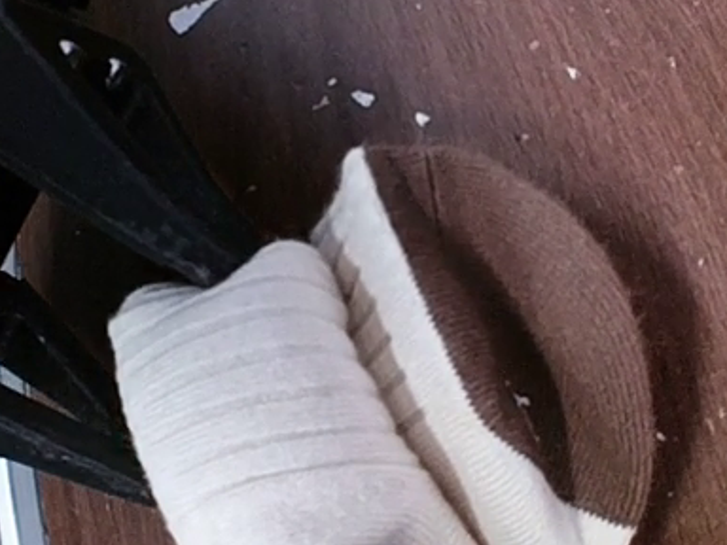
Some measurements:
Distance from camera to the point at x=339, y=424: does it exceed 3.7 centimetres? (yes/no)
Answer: Yes
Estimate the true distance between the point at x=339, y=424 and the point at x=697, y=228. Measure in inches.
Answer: 2.5 inches
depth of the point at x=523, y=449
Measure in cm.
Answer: 8.8 centimetres
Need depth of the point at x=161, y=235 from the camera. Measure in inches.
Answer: 3.8 inches
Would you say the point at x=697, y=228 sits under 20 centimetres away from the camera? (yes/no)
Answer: Yes
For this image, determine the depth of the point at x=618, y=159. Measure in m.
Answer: 0.103 metres
